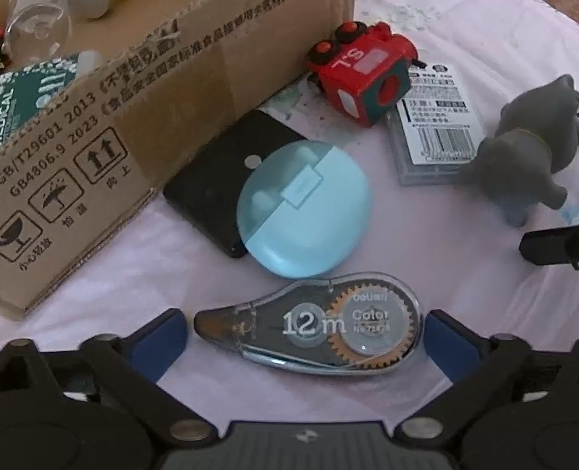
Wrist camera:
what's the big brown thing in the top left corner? box
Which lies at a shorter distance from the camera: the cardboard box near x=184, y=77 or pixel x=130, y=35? the cardboard box near x=184, y=77
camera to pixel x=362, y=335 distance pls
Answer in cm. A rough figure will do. approx. 14 centimetres
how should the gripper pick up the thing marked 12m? close the fingers gently on its two ends and lift it straight up.
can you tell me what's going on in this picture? a gripper is reaching for a dark correction tape on a pale cloth, with a round light blue item, a red toy, a grey figure and a cardboard box around it.
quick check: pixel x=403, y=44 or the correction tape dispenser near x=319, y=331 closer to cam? the correction tape dispenser near x=319, y=331
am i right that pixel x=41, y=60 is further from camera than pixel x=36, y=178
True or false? true
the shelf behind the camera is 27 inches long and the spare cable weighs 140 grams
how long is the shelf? 27 inches
